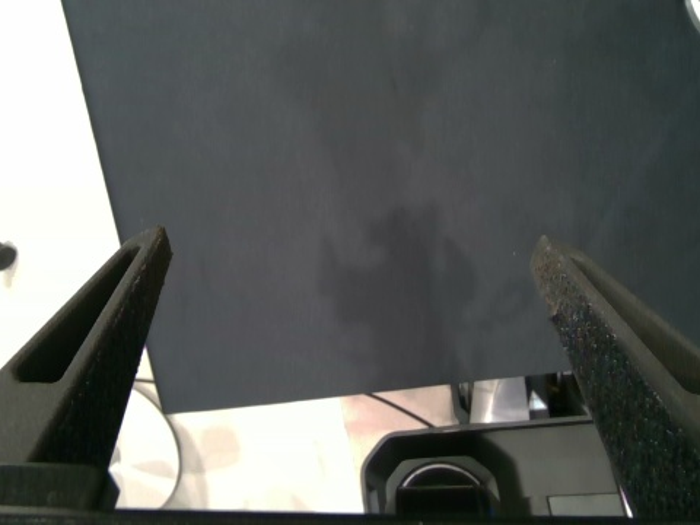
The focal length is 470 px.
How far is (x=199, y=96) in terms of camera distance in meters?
0.420

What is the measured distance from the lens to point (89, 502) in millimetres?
60

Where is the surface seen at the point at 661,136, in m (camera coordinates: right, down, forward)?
(0.245, -0.100, 0.392)

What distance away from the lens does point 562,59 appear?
391mm

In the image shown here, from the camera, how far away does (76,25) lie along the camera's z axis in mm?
423

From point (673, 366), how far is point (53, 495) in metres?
0.105

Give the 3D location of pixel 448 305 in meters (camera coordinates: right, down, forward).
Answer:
(0.085, 0.038, 0.425)

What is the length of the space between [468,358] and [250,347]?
20.1 cm

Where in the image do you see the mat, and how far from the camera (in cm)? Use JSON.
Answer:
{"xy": [430, 146], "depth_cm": 40.8}

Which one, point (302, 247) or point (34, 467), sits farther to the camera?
point (302, 247)

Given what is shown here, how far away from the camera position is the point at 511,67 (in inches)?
15.54

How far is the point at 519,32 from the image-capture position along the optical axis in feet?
1.282

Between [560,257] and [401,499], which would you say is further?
[401,499]

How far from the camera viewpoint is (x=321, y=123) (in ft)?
1.358

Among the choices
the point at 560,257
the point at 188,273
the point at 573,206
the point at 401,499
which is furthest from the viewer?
the point at 188,273

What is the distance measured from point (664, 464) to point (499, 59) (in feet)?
1.242

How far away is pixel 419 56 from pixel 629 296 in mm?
346

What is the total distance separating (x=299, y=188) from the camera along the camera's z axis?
423 mm
